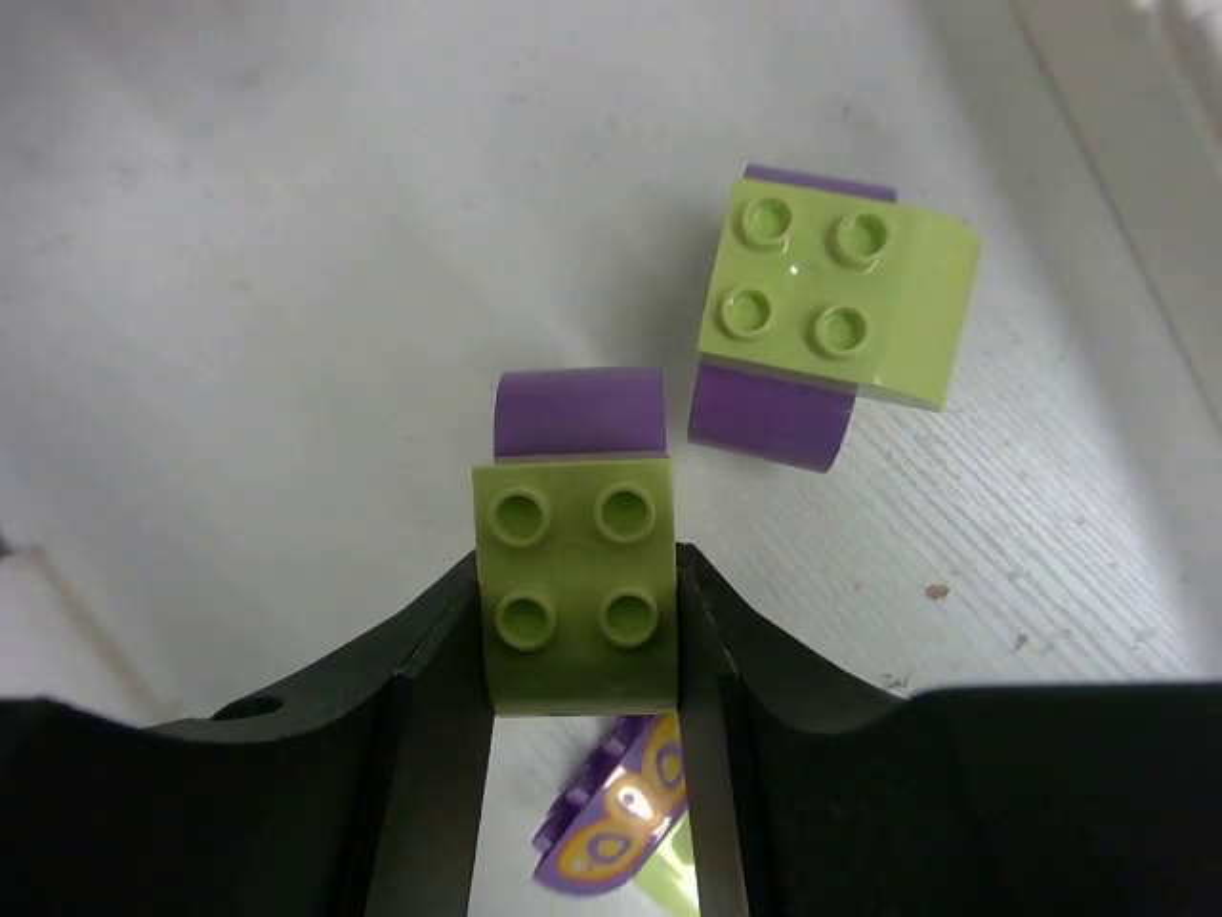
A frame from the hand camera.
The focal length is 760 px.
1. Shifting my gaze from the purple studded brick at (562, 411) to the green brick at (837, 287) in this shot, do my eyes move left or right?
right
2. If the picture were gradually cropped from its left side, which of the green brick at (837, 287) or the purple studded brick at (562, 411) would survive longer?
the green brick
